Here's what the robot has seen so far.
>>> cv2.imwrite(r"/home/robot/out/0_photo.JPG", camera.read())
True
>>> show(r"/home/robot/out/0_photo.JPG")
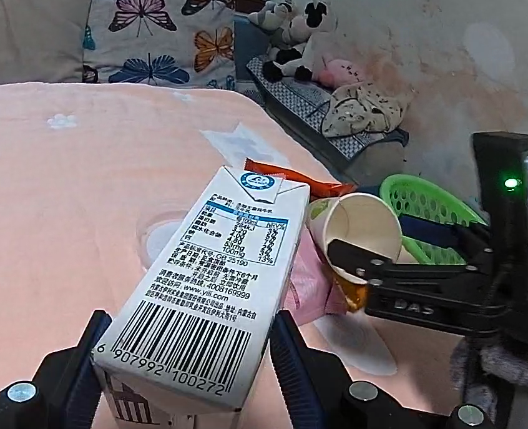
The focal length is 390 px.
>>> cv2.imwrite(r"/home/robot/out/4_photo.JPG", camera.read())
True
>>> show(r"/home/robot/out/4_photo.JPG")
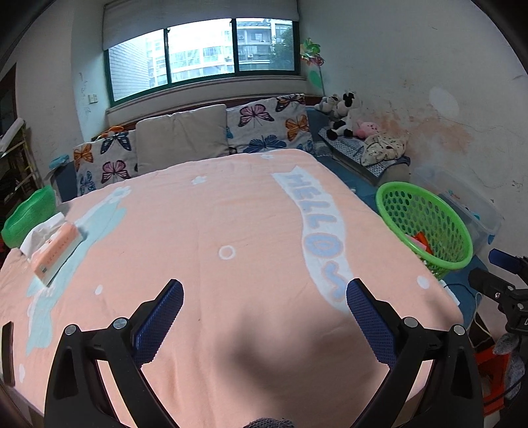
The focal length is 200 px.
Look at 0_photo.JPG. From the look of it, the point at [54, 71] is 37.6 inches from the camera.
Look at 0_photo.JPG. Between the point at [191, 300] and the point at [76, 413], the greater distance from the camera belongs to the point at [191, 300].
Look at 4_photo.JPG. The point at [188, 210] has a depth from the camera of 15.2 inches.
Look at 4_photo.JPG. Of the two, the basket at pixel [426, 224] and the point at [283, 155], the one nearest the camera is the basket at pixel [426, 224].
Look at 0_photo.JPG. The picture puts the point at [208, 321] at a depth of 3.9 inches.
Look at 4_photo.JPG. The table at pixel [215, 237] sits 12.6 inches from the camera.
